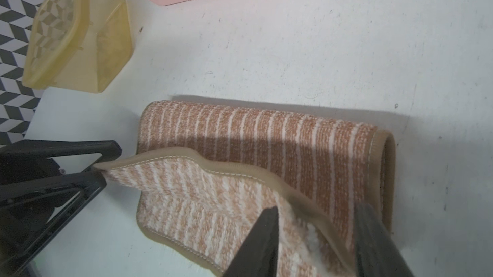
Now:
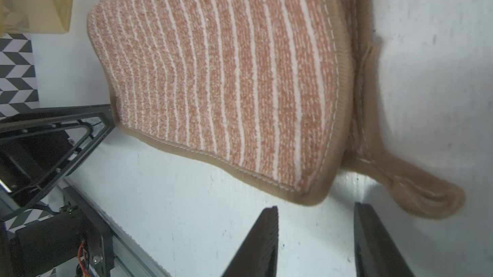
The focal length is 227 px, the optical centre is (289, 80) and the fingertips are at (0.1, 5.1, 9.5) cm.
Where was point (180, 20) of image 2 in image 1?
[235, 155]
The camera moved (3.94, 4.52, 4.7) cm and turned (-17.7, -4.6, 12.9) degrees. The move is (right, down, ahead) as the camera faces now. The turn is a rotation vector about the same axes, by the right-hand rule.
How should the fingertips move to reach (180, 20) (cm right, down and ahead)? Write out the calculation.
Match in image 1: (235, 155)
Lens distortion: small, but non-square pixels can throw off triangulation
Estimated depth: about 13.9 cm
Right of the camera: about -6.8 cm
Down from the camera: about -3.5 cm
Offset = (right, down, depth) - fingertips = (-6.8, -3.5, 13.9) - (0.1, 5.1, 9.5) = (-6.9, -8.6, 4.4) cm
Between the fingers? no
